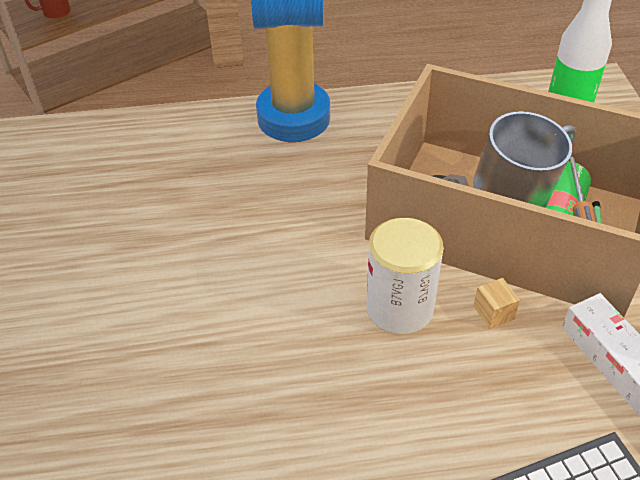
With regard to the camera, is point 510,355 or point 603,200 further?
point 603,200

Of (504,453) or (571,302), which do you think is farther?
(571,302)

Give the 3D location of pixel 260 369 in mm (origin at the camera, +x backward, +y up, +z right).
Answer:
(-802, -134, -62)

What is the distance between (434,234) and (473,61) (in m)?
1.591

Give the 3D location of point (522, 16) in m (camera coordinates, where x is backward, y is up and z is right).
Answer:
(-2.401, 0.694, 0.628)

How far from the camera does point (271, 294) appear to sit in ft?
2.847

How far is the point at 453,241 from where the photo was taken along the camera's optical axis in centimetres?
86.1

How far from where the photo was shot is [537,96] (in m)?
0.912

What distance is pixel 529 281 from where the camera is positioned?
33.67 inches

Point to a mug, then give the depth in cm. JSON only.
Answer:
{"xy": [526, 149], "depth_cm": 89.8}

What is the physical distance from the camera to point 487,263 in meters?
0.863

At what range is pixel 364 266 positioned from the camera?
893 mm

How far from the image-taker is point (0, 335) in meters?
0.836

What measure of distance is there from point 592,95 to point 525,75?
0.169m

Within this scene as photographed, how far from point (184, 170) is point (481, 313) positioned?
0.427 metres

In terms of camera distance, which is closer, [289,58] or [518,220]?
[518,220]

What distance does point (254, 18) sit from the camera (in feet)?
2.994

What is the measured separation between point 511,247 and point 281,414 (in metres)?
0.301
